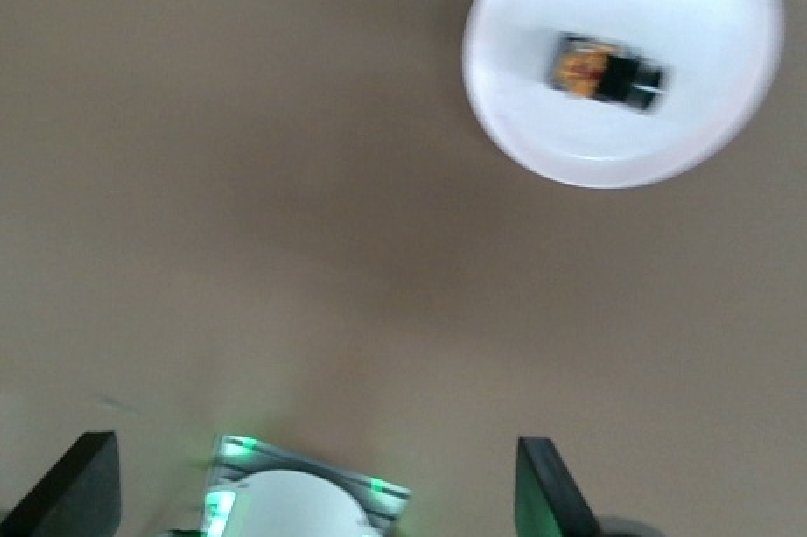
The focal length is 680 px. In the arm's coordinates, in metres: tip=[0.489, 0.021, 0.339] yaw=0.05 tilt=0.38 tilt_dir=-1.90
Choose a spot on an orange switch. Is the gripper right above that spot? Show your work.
Orange switch: at (608, 72)
Where the gripper would land: (418, 72)
Gap right in the image ~ 0.120 m
Gap up in the image ~ 0.012 m
Image right, in the arm's axes = (cos(yaw), sin(yaw)) = (cos(0.05), sin(0.05)) = (0.999, 0.050)
Image up, in the arm's axes = (-sin(yaw), cos(yaw)) = (-0.050, 0.999)
Move = gap right * image right + gap up * image up = 0.120 * (0.999, 0.050) + 0.012 * (-0.050, 0.999) = (0.119, 0.018) m
Target = tip + move = (0.489, 0.021) + (0.119, 0.018) = (0.608, 0.039) m
Length of the move = sqrt(0.119**2 + 0.018**2) = 0.120 m
Lined up (within 0.02 m)? 0.120 >= 0.02, so no
